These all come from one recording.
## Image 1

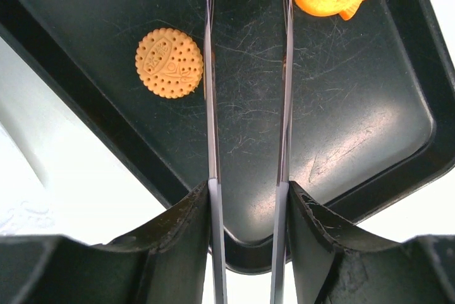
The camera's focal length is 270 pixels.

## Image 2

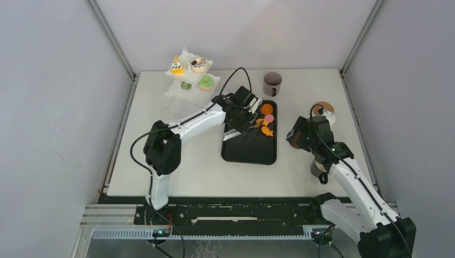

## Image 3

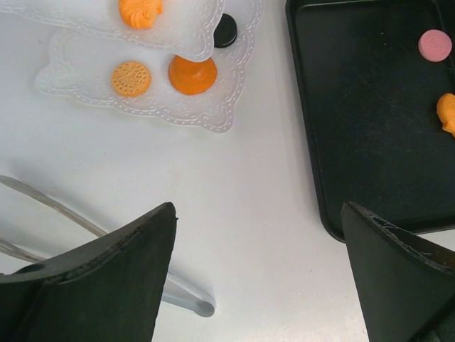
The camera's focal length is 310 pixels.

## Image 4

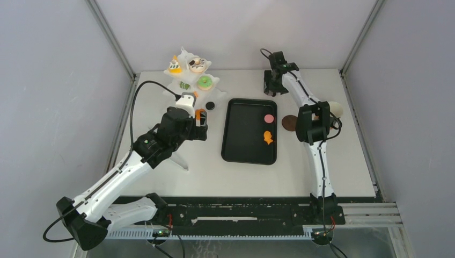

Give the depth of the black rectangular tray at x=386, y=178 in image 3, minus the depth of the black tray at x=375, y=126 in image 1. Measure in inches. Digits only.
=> 6
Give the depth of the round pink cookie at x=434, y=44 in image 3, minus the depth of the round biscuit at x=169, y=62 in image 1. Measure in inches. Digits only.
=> 9
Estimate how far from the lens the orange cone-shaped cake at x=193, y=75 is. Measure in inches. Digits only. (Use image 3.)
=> 15
